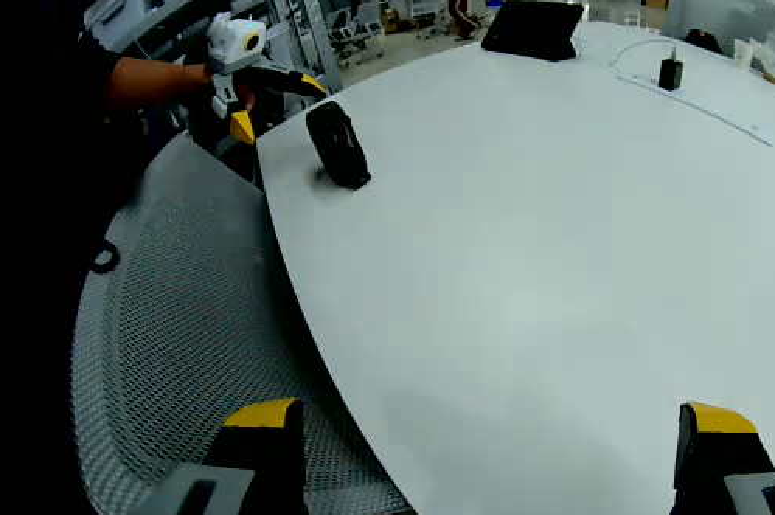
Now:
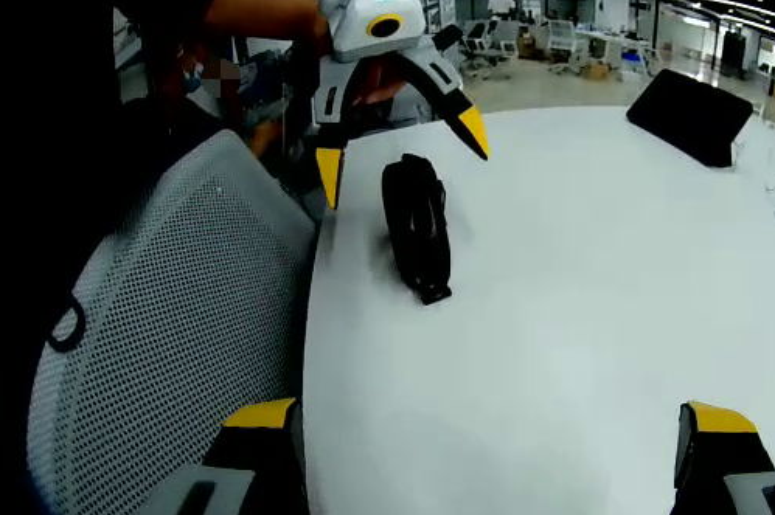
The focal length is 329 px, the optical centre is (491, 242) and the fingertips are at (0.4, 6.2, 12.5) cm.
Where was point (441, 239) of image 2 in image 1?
[357, 148]
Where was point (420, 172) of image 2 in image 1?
[332, 109]
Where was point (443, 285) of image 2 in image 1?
[365, 173]
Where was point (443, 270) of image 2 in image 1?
[362, 166]
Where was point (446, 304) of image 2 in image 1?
[371, 187]
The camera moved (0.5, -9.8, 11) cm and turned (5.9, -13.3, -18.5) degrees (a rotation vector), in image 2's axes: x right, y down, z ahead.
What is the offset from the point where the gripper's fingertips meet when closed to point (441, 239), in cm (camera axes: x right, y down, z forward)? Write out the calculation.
Match in image 1: (357, 148)
Lens distortion: too large to triangulate
Depth by eye: about 25.1 cm
Right of the camera = (x - centre x) * depth / focal length = (441 - 491) * 25.1 / 329 = -3.8 cm
Down from the camera = (y - centre y) * depth / focal length = (239 - 242) * 25.1 / 329 = -0.2 cm
From the fingertips = (right, down, depth) - fingertips = (-3.8, -0.2, 25.1) - (0.4, 6.2, 12.5) = (-4.2, -6.4, 12.6) cm
Between the fingers? no
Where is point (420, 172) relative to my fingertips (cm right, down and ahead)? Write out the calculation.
Match in image 1: (332, 109)
Lens distortion: too large to triangulate
Depth by eye: about 26.1 cm
Right of the camera: about -5.8 cm
Down from the camera: about -5.7 cm
From the fingertips = (right, down, depth) - fingertips = (-5.8, -5.7, 26.1) - (0.4, 6.2, 12.5) = (-6.2, -11.9, 13.6) cm
Between the fingers? no
